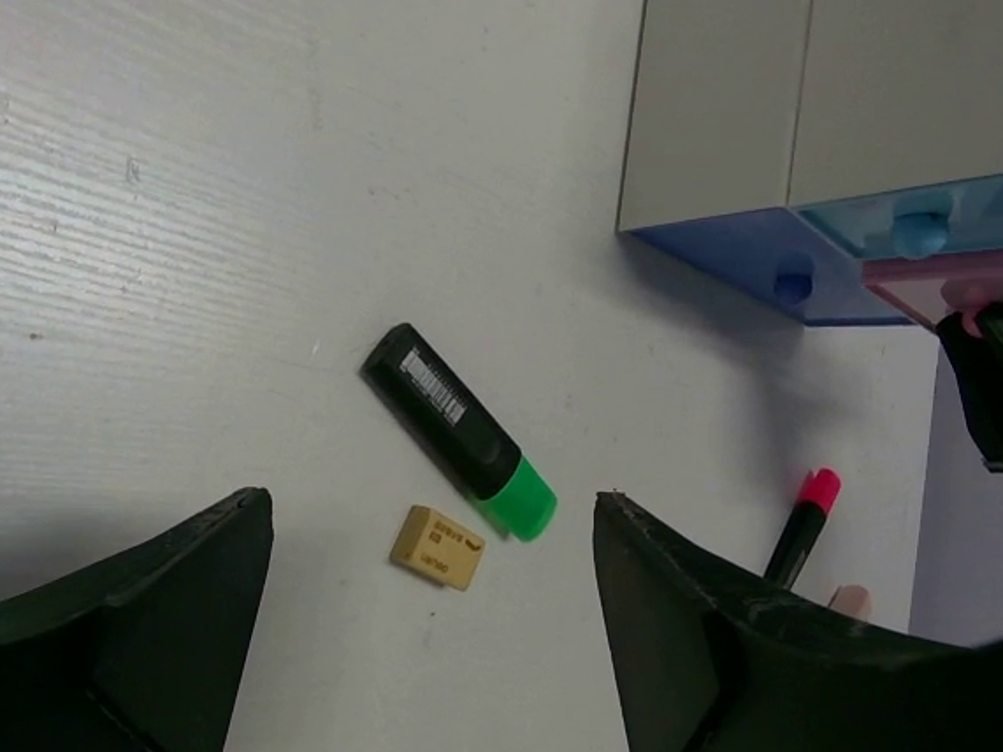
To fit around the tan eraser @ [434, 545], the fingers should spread 2.2 centimeters.
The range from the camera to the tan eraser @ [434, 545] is 25.5 centimeters.
